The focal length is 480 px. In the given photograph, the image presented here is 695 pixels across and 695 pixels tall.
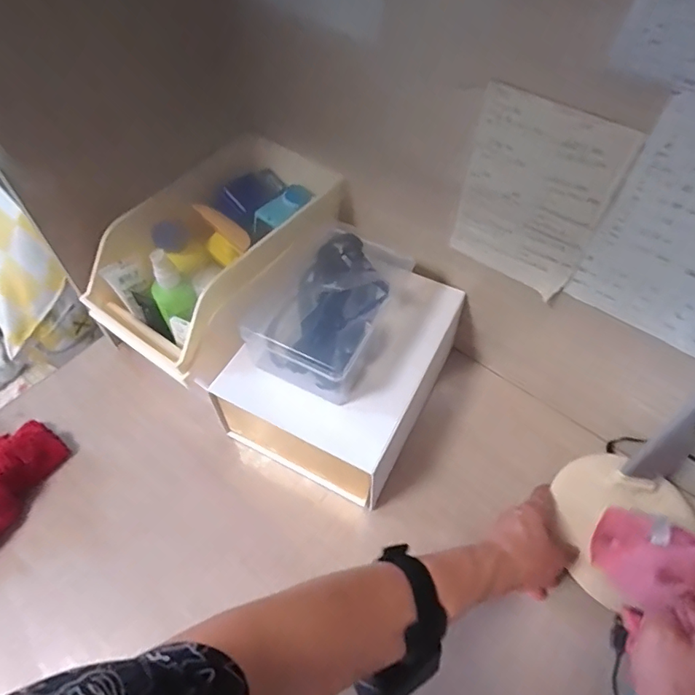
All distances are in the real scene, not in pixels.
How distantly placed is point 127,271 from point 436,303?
13.14 inches

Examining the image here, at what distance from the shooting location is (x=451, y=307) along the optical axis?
0.54 m

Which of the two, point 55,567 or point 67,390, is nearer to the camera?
point 55,567

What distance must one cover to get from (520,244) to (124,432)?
48.5cm

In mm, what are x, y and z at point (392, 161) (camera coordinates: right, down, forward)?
(55, -228, 592)

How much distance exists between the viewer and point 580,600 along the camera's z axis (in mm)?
463

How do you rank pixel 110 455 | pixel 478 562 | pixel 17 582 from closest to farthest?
pixel 478 562 < pixel 17 582 < pixel 110 455

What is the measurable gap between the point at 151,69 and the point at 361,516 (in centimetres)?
53.9

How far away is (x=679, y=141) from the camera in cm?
32.7

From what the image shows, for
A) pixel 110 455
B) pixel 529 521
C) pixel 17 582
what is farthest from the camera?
pixel 110 455

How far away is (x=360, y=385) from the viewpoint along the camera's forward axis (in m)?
0.48

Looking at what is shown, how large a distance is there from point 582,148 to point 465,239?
15.1cm

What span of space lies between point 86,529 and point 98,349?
0.718 ft

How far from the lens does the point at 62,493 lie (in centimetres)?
52.6

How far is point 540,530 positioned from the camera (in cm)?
42.7

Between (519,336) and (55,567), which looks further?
(519,336)

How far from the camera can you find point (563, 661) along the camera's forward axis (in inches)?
17.40

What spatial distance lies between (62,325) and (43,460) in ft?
1.29

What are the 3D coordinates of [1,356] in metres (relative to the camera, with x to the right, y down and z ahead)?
(-0.656, 0.017, 0.918)

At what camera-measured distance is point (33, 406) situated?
575 mm

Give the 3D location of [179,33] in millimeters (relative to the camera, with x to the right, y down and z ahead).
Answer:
(-187, -350, 539)

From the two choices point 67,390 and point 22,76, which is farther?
point 67,390

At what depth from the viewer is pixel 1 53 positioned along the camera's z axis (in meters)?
0.36
